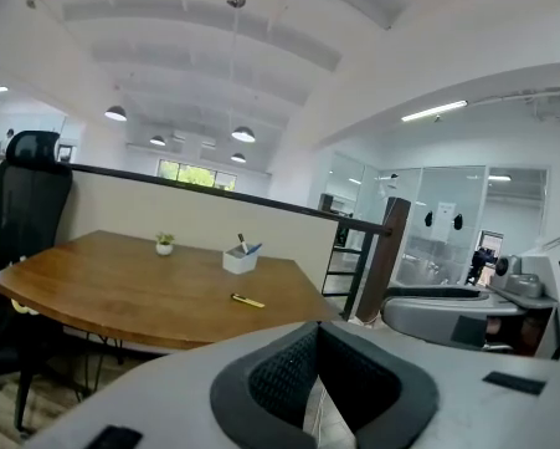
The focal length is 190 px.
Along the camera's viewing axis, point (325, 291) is 134 cm out.
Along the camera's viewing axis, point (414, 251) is 289 cm out.
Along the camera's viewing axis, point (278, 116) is 498 cm out.
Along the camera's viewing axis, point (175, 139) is 578 cm out.
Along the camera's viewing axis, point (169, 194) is 85 cm out.
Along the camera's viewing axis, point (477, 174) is 186 cm out.
